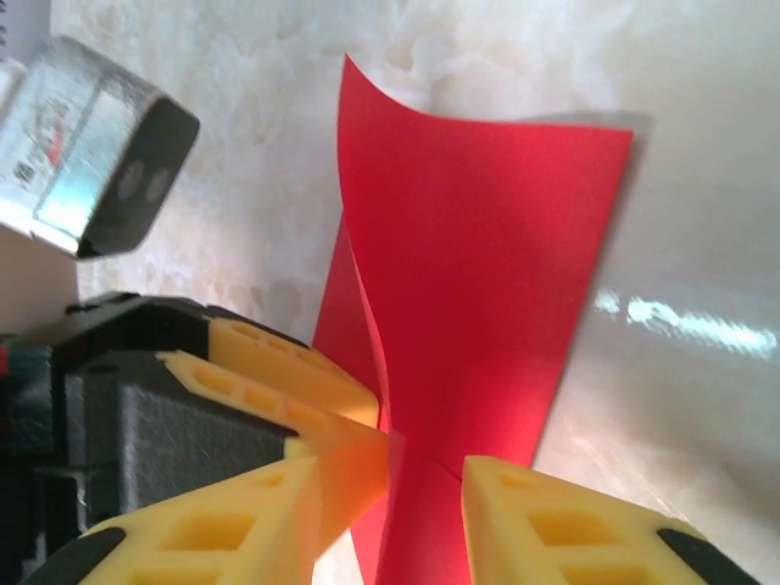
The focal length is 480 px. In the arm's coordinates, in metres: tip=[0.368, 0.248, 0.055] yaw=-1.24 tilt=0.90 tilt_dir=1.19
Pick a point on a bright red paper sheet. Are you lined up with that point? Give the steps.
Bright red paper sheet: at (475, 224)
Spot straight below the gripper: (505, 443)
Gap right in the picture ≈ -0.005 m
Gap up in the picture ≈ 0.058 m
Picture right, in the arm's axes = (cos(yaw), sin(yaw)) = (cos(-1.24), sin(-1.24)) = (0.325, -0.946)
Picture up, in the arm's axes = (-sin(yaw), cos(yaw)) = (0.946, 0.325)
Move = gap right · picture right + gap up · picture up = -0.005 · (0.325, -0.946) + 0.058 · (0.946, 0.325) = (0.053, 0.024) m
Target = tip + move = (0.368, 0.248) + (0.053, 0.024) = (0.421, 0.272) m
Length of the move = √(0.053² + 0.024²) = 0.058 m
Lined up (within 0.02 m)? 0.058 ≥ 0.02, so no
